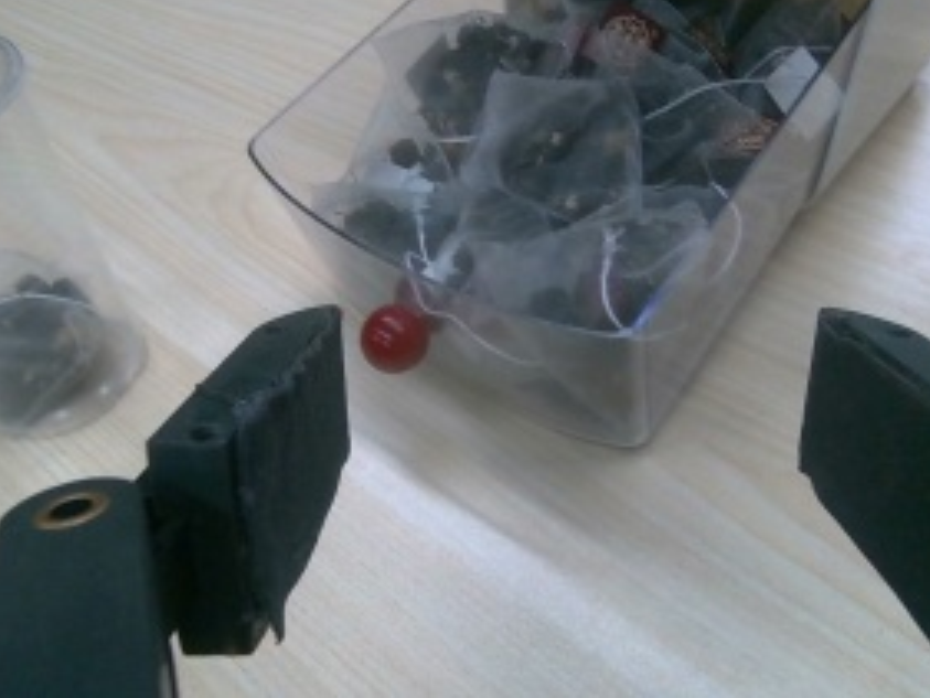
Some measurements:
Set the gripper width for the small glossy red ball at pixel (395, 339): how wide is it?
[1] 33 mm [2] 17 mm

[2] 17 mm

